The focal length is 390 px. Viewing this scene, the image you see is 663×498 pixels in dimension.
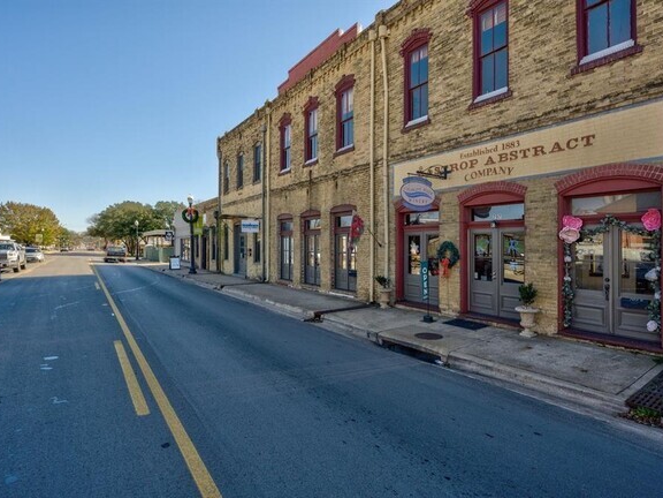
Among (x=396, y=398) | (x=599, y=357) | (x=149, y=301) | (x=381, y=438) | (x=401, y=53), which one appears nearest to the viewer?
(x=381, y=438)

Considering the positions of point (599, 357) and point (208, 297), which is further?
point (208, 297)

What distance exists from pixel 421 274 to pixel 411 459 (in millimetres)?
6972

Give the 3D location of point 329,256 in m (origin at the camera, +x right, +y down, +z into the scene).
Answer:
(-0.06, 0.28, 14.78)

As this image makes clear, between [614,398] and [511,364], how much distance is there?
4.87 feet

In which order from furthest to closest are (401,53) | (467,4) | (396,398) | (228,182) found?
1. (228,182)
2. (401,53)
3. (467,4)
4. (396,398)

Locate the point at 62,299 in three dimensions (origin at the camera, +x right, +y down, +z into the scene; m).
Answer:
(-9.39, 1.75, 13.88)

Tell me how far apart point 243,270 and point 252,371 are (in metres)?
17.1

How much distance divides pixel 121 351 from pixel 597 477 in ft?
23.8

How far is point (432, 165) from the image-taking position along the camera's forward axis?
10.5 meters

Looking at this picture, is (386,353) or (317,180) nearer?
(386,353)

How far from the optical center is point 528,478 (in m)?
3.36

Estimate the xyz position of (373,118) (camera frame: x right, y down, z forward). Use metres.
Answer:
(1.35, -4.17, 12.43)

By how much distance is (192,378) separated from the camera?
5761mm

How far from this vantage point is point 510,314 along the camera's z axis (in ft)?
29.2

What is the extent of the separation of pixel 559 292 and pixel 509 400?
144 inches

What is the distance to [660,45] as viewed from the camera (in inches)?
252

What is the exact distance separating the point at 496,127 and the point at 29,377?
992cm

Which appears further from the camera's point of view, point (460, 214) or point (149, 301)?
point (149, 301)

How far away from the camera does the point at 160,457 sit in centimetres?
365

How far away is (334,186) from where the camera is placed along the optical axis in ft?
47.3

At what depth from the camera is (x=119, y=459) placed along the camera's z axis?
363 cm

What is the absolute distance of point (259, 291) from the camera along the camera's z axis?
629 inches
